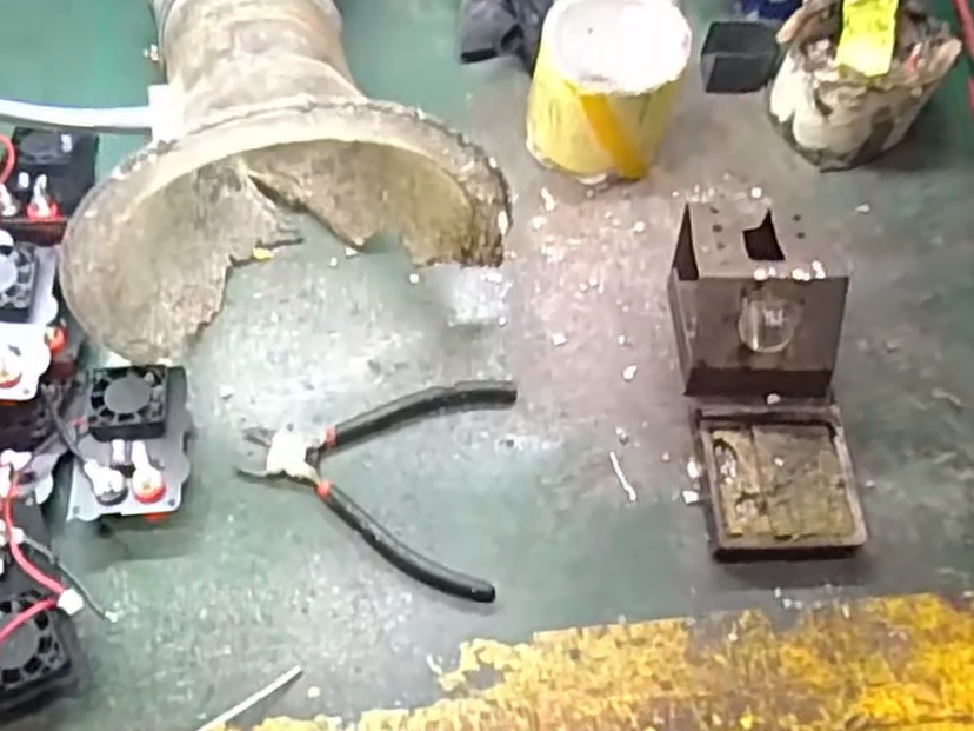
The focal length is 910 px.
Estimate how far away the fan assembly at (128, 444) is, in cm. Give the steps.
Opposite edges: (128, 366), (128, 517)
Real size across the view ≈ 7.9 cm
Apparent size = 517 - 366 = 151 px
Distance = focal length * real size / apparent size = 910 * 7.9 / 151 = 47.6 cm
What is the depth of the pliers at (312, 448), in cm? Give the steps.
Opposite edges: (245, 431), (495, 599)
Real size across the view ≈ 15.6 cm
Apparent size = sqrt((495 - 245)^2 + (599 - 431)^2) = 301 px
Distance = focal length * real size / apparent size = 910 * 15.6 / 301 = 47.2 cm
